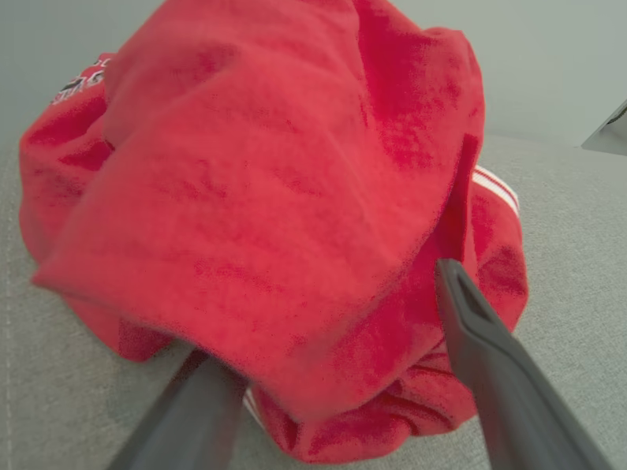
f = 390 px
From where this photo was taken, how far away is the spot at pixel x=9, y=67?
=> 449 millimetres
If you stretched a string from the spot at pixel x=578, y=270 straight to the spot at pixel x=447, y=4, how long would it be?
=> 465 millimetres
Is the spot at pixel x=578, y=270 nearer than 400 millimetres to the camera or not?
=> yes
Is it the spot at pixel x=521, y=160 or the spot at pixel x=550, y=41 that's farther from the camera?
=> the spot at pixel x=550, y=41
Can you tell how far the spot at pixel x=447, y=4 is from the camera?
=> 552 millimetres
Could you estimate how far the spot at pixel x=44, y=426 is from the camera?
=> 139 millimetres
